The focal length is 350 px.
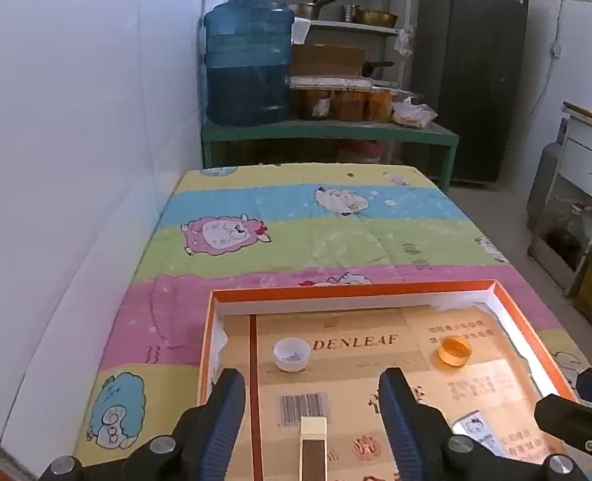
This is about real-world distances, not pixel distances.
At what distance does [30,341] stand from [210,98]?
0.953 meters

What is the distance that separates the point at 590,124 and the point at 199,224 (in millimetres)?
1433

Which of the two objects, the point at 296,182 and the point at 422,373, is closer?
the point at 422,373

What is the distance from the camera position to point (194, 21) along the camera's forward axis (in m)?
0.772

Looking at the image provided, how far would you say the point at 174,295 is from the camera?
1.173 feet

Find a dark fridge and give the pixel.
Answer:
(472, 63)

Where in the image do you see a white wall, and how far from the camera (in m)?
(32, 143), 0.195 m

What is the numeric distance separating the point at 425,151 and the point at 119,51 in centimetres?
204.0

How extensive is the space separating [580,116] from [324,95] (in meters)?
1.019

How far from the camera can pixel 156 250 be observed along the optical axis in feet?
1.431

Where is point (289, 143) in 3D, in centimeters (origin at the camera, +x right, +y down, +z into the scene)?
(-3.6, -48.5, 171.4)

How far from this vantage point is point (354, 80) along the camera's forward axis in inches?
40.43

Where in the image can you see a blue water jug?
[250, 63]

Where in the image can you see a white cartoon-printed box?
[476, 429]

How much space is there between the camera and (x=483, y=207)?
1.862 metres

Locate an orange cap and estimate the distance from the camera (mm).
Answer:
(454, 350), 283 mm

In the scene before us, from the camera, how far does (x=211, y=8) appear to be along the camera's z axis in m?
1.008

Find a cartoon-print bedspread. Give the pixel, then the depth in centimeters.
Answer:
[318,229], 48.3 centimeters

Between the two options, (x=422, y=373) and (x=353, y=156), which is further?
(x=353, y=156)

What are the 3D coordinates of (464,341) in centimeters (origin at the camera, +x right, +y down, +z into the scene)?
(15.7, 9.0, 28.8)

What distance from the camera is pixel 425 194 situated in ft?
2.027

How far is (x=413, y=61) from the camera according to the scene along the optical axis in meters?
1.936

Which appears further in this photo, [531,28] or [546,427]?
[531,28]
